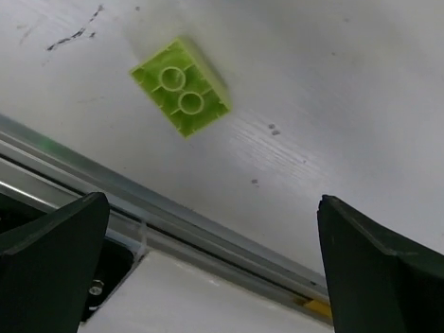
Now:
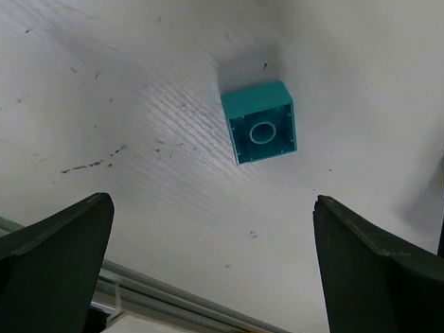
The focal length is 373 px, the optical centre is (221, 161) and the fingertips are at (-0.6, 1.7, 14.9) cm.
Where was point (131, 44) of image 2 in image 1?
out of view
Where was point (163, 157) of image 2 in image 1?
[145, 18]
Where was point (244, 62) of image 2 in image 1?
out of view
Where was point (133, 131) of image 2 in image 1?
out of view
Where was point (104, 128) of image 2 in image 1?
out of view
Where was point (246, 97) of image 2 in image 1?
out of view
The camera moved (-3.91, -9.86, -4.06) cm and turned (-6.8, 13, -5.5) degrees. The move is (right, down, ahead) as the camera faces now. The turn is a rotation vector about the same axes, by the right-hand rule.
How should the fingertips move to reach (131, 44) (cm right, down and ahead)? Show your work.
Match in image 1: out of view, so can't triangulate
Depth by eye ≈ 16.4 cm
Right of the camera = (x - centre x) × depth / focal length = (131 - 221) × 16.4 / 373 = -4.0 cm
Down from the camera = (y - centre y) × depth / focal length = (44 - 161) × 16.4 / 373 = -5.1 cm
Offset = (right, down, depth) - fingertips = (-4.0, -5.1, 16.4) - (-0.6, 1.7, 14.9) = (-3.4, -6.8, 1.5) cm
If I closed now, would that point be between the fingertips? no
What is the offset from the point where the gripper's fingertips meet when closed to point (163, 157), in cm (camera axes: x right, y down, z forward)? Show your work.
Match in image 1: (145, 18)
Lens distortion: small
Without the rotation = (145, 18) rotated by (6.8, -13, 5.5) degrees = (62, -61)
Disparity in y = -61 - 157 = -218 px
Pixels from centre = -61 - 161 = -222 px
Depth = (focal length × move down - pixels from centre × move ahead) / disparity = (373 × (-9.86) - (-222) × (-4.06)) / (-218) = (-3677.78 - 901.32) / (-218) = -4579.1 / (-218) = 21.0 cm
Right of the camera = (x - centre x) × depth / focal length = (163 - 221) × 21.0 / 373 = -3.3 cm
Down from the camera = (y - centre y) × depth / focal length = (157 - 161) × 21.0 / 373 = -0.2 cm
Offset = (right, down, depth) - fingertips = (-3.3, -0.2, 21.0) - (-0.6, 1.7, 14.9) = (-2.7, -1.9, 6.1) cm
If I closed now, would that point be between the fingertips? no
